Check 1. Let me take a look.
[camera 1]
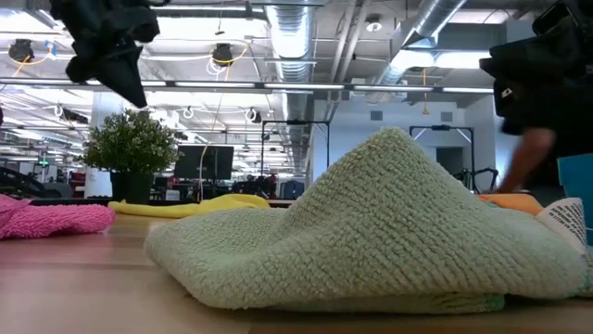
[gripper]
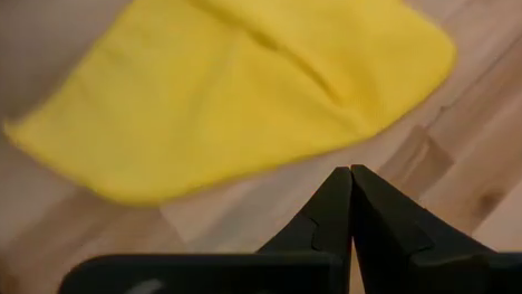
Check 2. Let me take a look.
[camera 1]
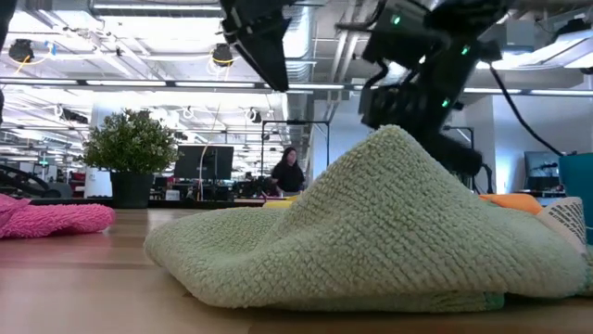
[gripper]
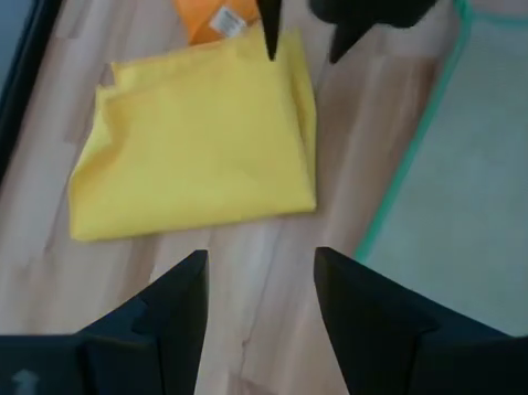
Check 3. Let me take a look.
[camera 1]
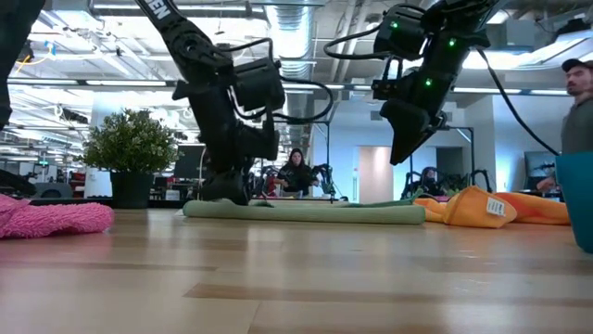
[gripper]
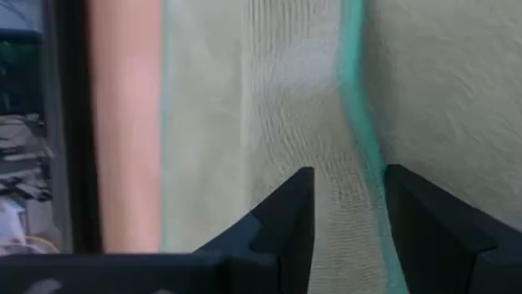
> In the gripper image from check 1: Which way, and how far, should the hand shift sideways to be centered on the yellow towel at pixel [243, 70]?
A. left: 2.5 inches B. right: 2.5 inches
A. left: 2.5 inches
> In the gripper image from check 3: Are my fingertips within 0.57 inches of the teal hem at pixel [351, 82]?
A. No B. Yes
A. No
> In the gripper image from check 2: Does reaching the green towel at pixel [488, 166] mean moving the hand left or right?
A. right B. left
A. right
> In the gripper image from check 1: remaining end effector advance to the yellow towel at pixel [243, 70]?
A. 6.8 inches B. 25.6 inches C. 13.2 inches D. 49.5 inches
A. 6.8 inches
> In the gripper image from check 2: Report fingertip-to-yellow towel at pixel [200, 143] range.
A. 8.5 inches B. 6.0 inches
A. 8.5 inches
